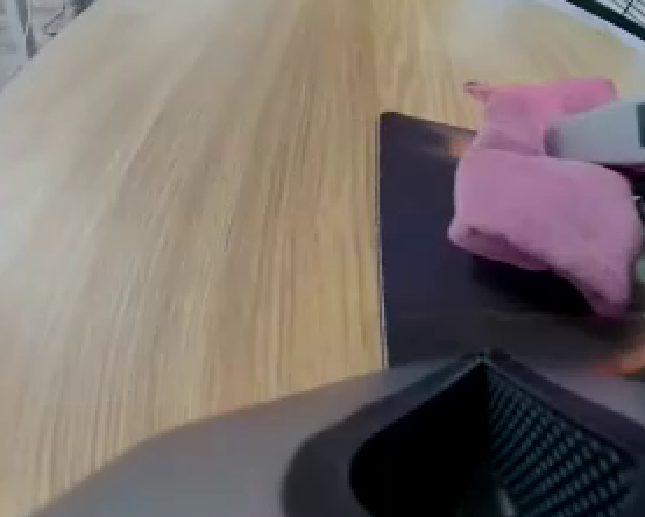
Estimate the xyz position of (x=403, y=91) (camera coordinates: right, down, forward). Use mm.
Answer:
(43, -99, 191)

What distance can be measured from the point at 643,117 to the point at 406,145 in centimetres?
11.2

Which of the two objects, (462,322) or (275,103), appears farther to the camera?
(275,103)

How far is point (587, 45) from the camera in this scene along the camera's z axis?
33.4 cm

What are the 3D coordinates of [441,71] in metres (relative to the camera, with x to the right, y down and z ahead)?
(0.075, -0.130, 0.212)

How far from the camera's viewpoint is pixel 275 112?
0.166 m

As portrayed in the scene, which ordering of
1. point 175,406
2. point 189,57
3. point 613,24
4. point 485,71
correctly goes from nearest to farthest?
1. point 175,406
2. point 189,57
3. point 485,71
4. point 613,24

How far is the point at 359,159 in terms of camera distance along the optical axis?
0.515ft

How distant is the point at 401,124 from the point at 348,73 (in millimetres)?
52

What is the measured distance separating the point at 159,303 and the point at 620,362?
0.171 metres

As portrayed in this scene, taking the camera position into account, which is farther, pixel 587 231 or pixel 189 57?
pixel 189 57

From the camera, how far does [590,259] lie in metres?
0.104

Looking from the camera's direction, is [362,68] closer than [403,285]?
No

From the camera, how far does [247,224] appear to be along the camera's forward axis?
13.5 cm

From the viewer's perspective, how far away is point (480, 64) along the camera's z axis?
229 mm

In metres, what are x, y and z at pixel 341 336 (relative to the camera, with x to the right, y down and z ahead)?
(0.005, 0.025, 0.117)

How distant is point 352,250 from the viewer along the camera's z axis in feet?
0.438

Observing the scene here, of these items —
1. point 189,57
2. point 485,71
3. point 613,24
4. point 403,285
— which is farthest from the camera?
point 613,24

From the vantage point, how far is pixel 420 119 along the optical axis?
0.580 ft

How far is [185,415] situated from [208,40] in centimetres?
19.0

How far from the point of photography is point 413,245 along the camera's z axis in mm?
136

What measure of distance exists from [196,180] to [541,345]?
0.479 feet

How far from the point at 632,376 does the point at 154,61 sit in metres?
0.273
